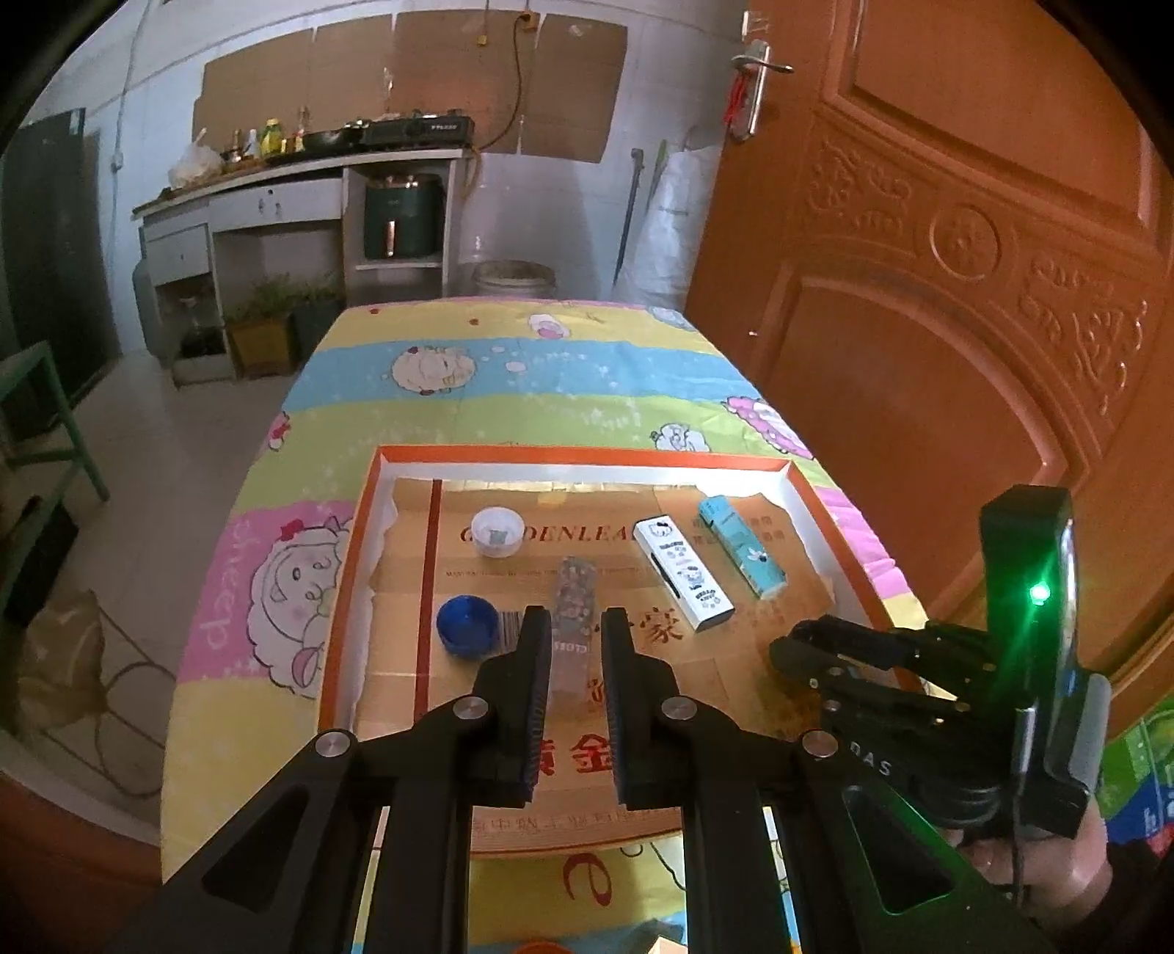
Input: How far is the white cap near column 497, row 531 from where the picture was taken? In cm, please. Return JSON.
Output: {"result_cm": 25.6}
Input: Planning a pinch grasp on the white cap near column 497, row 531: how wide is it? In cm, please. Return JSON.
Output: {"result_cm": 3.2}
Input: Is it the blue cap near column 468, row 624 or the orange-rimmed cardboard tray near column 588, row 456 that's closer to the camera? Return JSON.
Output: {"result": "blue cap"}
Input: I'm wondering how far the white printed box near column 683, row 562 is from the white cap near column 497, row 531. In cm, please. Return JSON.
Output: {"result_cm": 10.9}
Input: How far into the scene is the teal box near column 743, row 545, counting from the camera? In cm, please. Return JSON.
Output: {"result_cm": 27.7}
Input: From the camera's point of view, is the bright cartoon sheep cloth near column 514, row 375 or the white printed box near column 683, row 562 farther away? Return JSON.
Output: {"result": "bright cartoon sheep cloth"}
